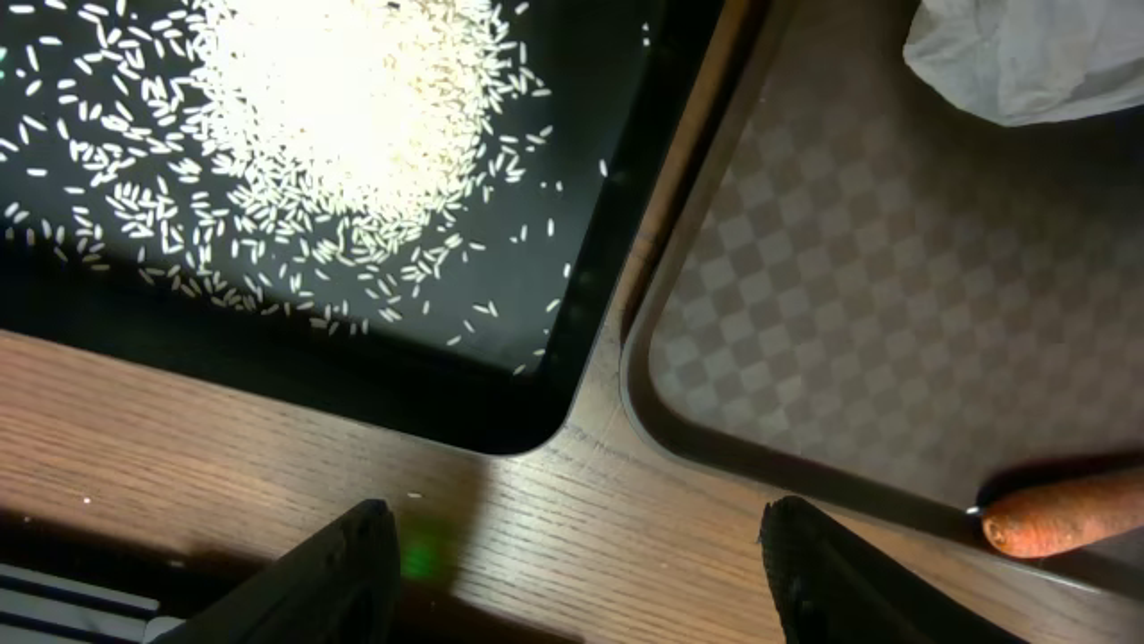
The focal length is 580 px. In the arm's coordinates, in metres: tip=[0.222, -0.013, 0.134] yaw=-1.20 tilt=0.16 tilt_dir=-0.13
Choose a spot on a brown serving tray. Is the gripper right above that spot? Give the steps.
Brown serving tray: at (883, 351)
Going straight down, the gripper lands at: (547, 295)
Offset right in the image ≈ 0.144 m
Offset up in the image ≈ -0.025 m
Image right, in the arm's axes = (cos(yaw), sin(yaw)) = (cos(-1.20), sin(-1.20)) = (0.362, -0.932)
Image up, in the arm's axes = (-sin(yaw), cos(yaw)) = (0.932, 0.362)
Move = offset right × image right + offset up × image up = 0.144 × (0.362, -0.932) + (-0.025) × (0.932, 0.362) = (0.029, -0.143) m
New position = tip + move = (0.222, -0.013) + (0.029, -0.143) = (0.251, -0.156) m
Length of the move = √(0.029² + (-0.143)²) = 0.146 m
Lined up (within 0.02 m)? 0.146 ≥ 0.02, so no
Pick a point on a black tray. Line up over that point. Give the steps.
Black tray: at (415, 385)
Going straight down, the gripper lands at: (547, 295)
Offset right in the image ≈ -0.052 m
Offset up in the image ≈ -0.035 m
Image right, in the arm's axes = (cos(yaw), sin(yaw)) = (cos(-1.20), sin(-1.20)) = (0.362, -0.932)
Image up, in the arm's axes = (-sin(yaw), cos(yaw)) = (0.932, 0.362)
Move = offset right × image right + offset up × image up = -0.052 × (0.362, -0.932) + (-0.035) × (0.932, 0.362) = (-0.051, 0.036) m
New position = tip + move = (0.222, -0.013) + (-0.051, 0.036) = (0.171, 0.023) m
Length of the move = √((-0.051)² + 0.036²) = 0.062 m
Lined up already (within 0.02 m)? 0.062 ≥ 0.02, so no
